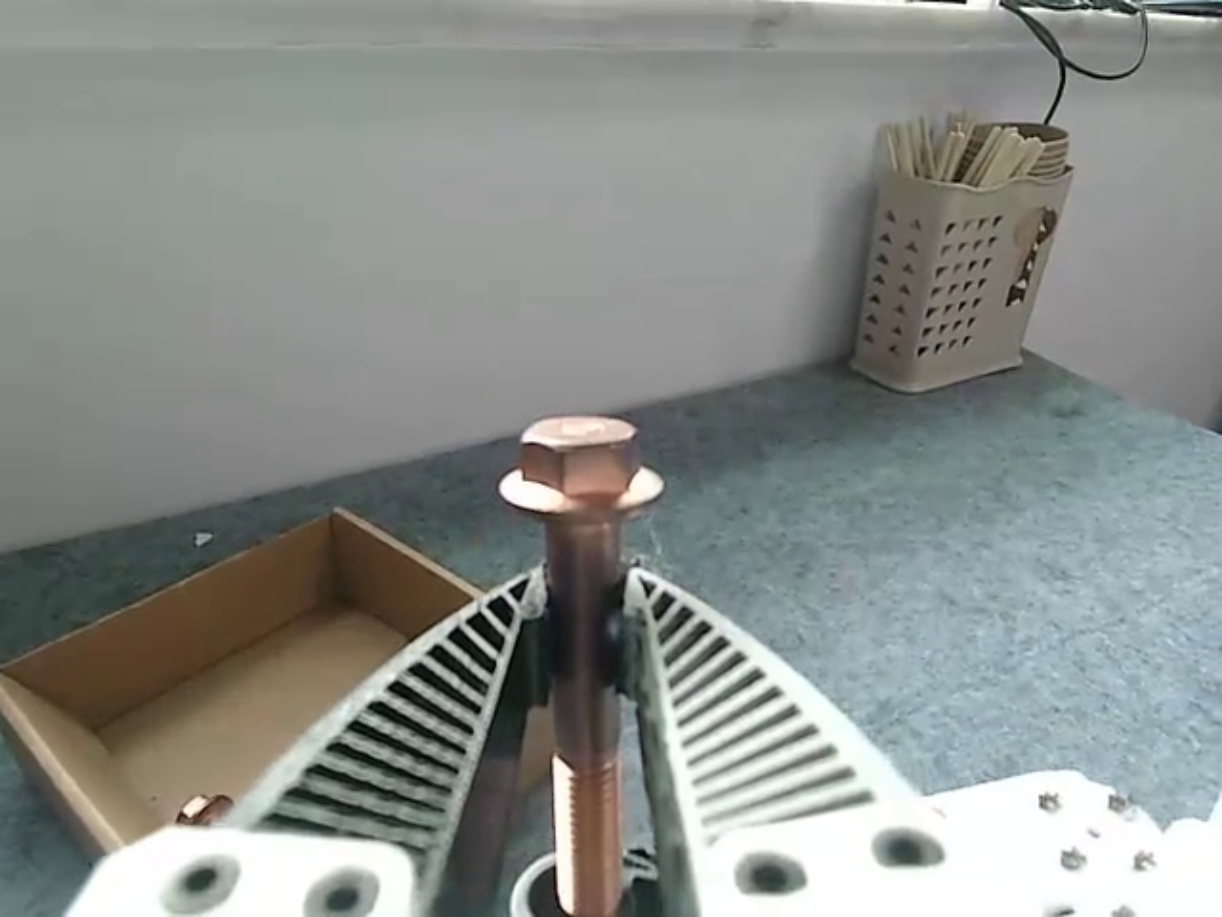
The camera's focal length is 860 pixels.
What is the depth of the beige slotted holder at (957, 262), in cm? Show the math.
Real size ≈ 15.5 cm
Edges: (944, 384), (973, 187)
Size in pixels = √((973 - 944)² + (384 - 187)²) = 199 px
Depth = focal length × real size / size in pixels = 860 × 15.5 / 199 = 67.0 cm
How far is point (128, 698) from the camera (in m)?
0.354
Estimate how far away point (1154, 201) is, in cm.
81.8
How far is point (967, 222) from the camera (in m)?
0.608
